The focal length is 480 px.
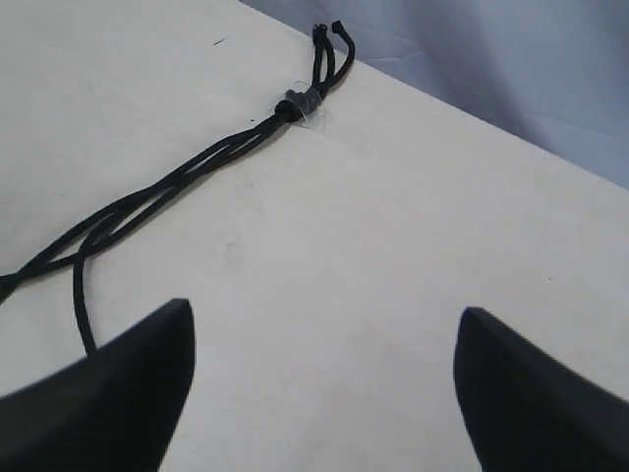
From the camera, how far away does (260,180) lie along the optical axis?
1.393ft

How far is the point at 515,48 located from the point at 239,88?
0.450m

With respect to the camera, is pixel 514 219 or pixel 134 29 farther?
pixel 134 29

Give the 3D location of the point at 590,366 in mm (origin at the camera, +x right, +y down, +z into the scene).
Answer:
(211, 114, 373)

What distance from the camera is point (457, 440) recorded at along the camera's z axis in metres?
0.325

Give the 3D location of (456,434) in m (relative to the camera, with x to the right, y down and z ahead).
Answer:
(0.096, 0.146, 0.327)

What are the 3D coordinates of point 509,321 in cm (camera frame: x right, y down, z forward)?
(15.4, 8.2, 38.4)

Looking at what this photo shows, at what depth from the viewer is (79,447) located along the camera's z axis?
66mm

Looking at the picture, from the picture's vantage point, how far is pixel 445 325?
1.222 feet

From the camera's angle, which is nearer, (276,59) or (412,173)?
(412,173)

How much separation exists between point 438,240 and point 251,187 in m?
0.169

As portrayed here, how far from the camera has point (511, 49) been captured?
28.32 inches

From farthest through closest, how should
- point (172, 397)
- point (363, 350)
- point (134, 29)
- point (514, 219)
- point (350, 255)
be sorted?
point (134, 29), point (514, 219), point (350, 255), point (363, 350), point (172, 397)

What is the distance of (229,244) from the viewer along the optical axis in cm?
38.3

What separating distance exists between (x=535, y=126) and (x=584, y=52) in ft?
0.439

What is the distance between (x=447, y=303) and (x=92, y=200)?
292 mm

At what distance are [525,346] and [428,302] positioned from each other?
11.51 inches

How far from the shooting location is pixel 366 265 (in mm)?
392

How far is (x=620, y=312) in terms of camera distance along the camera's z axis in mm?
406

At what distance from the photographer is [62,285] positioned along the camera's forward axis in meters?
0.342

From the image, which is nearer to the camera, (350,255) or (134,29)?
(350,255)

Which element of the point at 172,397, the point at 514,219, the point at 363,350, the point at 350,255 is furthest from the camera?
the point at 514,219

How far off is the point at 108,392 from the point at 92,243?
1.034 feet
